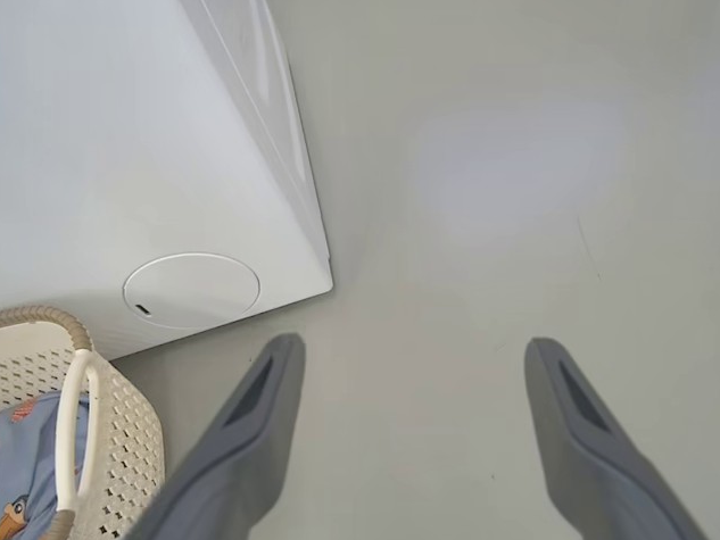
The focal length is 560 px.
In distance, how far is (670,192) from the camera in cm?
43.0

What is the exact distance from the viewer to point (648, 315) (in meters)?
0.390

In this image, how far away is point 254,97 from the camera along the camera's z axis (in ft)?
1.205

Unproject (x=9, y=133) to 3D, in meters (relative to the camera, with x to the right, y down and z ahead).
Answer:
(-0.179, -0.070, 0.292)

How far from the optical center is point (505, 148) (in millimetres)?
499

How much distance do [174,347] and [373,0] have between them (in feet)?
1.508

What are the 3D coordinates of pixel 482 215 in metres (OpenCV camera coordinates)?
(0.106, -0.047, 0.473)

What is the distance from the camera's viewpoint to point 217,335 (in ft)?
1.612

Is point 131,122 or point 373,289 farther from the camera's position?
point 373,289

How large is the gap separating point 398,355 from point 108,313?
0.223 meters

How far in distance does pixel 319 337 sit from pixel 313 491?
11.9 centimetres

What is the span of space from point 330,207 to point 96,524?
1.004 ft

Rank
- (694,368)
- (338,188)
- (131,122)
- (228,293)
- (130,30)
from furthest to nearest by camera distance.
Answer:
(338,188)
(228,293)
(694,368)
(131,122)
(130,30)

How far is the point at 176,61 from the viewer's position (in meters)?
0.278

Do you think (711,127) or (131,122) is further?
(711,127)

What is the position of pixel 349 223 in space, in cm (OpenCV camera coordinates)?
(-0.8, -4.2, 50.6)

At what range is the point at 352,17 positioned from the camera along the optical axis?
2.152 feet

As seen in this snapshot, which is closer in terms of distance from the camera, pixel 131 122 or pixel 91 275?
pixel 131 122

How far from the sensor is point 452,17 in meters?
0.608

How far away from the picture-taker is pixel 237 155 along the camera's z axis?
0.334 metres

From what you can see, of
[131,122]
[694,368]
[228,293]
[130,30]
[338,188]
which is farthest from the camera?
[338,188]

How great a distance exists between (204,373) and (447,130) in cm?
31.2

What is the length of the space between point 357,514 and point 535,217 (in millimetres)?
267
